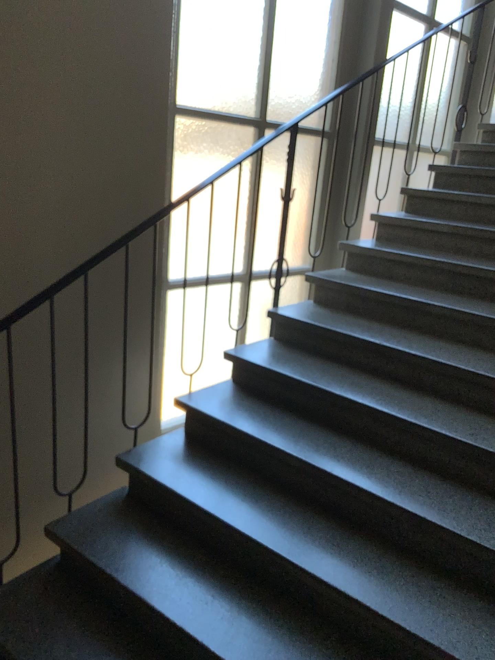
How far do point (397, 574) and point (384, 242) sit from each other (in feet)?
7.05

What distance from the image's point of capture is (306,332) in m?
2.73

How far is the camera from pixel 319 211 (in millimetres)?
3768

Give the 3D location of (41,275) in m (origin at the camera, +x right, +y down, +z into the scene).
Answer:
(-0.81, -0.18, 2.19)

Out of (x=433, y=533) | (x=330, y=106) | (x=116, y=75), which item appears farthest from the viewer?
(x=330, y=106)

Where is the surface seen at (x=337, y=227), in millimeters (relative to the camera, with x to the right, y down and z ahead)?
(616, -648, 3750)

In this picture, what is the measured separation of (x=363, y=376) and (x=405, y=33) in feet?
8.13

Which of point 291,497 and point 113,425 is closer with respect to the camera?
point 291,497

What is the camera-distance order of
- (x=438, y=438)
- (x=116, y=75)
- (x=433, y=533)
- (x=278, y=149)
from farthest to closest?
(x=278, y=149) > (x=116, y=75) > (x=438, y=438) > (x=433, y=533)

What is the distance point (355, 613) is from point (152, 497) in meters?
0.88

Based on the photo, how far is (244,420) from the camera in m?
2.33

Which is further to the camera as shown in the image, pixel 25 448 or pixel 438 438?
pixel 25 448

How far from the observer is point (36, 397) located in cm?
221

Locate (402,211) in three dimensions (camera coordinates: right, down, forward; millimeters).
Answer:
(987, -706, 3521)

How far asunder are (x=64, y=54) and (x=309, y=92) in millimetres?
1756

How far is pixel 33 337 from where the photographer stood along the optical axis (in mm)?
2197

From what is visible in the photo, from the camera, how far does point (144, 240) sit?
8.13ft

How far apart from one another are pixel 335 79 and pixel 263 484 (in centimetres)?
256

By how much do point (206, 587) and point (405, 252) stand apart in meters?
2.05

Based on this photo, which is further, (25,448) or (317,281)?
(317,281)

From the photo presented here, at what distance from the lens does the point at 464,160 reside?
12.0 feet

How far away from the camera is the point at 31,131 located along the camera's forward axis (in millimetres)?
2018

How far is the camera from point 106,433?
2582 mm
